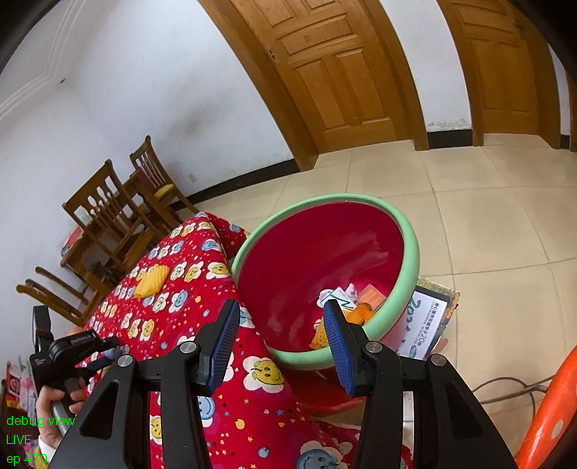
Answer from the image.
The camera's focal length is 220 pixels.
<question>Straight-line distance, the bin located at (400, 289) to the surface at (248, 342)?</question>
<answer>14.0cm</answer>
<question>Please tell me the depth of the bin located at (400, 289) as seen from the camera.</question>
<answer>16.8cm</answer>
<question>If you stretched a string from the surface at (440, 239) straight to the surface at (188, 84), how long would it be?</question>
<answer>190.2cm</answer>
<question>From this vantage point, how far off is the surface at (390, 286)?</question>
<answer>37.1cm</answer>
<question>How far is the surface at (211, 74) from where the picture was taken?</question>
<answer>117.5cm</answer>
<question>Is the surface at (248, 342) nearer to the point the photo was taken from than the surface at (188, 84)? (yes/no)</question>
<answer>yes</answer>
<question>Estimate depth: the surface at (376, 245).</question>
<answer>31.8cm</answer>
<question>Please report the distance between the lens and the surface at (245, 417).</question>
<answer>12.7cm</answer>
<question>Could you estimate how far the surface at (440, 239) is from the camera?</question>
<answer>73.1cm</answer>
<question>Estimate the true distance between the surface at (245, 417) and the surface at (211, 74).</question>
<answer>178.6cm</answer>
